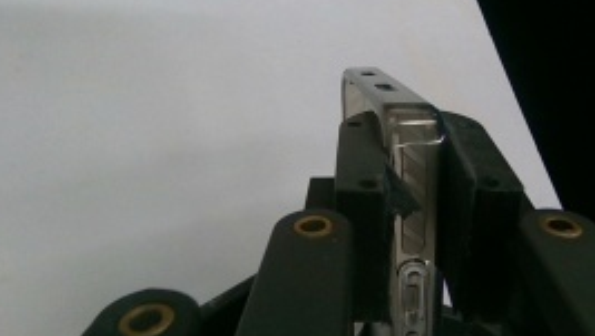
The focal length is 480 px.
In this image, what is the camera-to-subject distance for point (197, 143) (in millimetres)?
234

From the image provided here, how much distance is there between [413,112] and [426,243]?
27 millimetres

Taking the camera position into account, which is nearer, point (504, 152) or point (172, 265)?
point (172, 265)

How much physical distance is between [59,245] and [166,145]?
0.196 ft

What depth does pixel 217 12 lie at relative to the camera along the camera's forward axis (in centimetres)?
26.3

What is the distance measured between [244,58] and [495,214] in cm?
20.9

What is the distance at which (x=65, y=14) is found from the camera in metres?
0.21

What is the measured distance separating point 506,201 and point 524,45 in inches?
34.68

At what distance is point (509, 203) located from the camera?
0.08 metres

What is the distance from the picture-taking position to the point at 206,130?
23.9 cm

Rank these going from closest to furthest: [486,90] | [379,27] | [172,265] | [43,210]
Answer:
[43,210] → [172,265] → [379,27] → [486,90]

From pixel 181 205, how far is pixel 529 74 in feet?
2.63

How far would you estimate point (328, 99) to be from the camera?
0.969 feet

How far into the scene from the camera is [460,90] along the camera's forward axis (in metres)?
0.39

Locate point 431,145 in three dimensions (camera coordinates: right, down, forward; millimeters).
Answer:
(26, -4, 93)

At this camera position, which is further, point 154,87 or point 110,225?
point 154,87

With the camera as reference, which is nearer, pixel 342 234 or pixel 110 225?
pixel 342 234

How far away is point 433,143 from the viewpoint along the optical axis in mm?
93

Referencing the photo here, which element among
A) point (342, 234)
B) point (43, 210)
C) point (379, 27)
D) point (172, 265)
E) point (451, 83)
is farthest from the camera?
point (451, 83)

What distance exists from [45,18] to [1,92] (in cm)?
3.8

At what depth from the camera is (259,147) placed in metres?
0.25

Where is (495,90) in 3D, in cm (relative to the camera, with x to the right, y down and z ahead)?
(18.5, -7.3, 43.0)

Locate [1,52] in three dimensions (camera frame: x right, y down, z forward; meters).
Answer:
(-0.113, -0.045, 0.196)
